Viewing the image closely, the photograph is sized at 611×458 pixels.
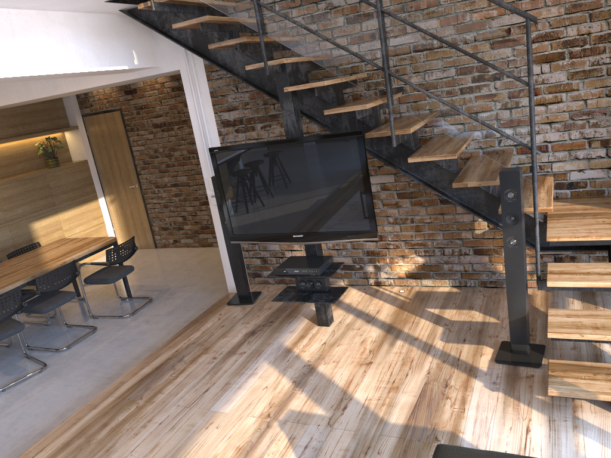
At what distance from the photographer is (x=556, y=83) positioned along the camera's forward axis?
3.71 m

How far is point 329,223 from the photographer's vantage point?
372 cm

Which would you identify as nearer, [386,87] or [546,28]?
[386,87]

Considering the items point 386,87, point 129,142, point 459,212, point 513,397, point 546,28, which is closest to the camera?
point 513,397

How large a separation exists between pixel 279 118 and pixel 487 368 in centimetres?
268

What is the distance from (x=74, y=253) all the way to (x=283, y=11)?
3547mm

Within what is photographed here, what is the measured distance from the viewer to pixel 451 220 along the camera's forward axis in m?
4.33

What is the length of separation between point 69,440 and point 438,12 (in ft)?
11.1

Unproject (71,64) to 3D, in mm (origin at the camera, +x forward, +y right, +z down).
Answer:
(4084, -1803, -1336)

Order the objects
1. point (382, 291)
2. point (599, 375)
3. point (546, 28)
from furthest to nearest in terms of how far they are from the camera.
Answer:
point (382, 291) > point (546, 28) > point (599, 375)

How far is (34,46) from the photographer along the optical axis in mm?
3794

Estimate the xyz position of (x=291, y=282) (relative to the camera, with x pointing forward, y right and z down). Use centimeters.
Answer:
(517, -14, 45)

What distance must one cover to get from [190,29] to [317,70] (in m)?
1.07

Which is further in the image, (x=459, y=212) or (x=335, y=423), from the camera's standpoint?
(x=459, y=212)

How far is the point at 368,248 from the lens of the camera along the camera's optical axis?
472 cm

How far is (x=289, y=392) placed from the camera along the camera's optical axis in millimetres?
3380

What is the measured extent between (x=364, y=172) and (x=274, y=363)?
1.49 meters

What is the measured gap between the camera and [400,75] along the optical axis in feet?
10.4

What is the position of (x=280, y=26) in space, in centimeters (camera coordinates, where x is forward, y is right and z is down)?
(338, -16, -135)

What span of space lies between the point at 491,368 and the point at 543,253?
4.26ft

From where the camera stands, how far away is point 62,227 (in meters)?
7.55

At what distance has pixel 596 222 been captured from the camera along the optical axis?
10.8ft

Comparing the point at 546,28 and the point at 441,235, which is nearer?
the point at 546,28
